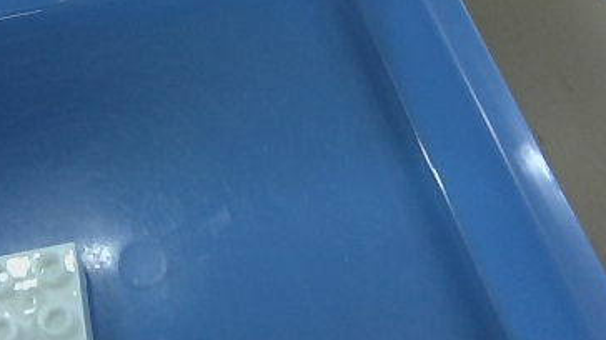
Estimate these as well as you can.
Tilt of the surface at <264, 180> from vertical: 90 deg
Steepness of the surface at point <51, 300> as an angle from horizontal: 4 deg
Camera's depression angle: 64 deg
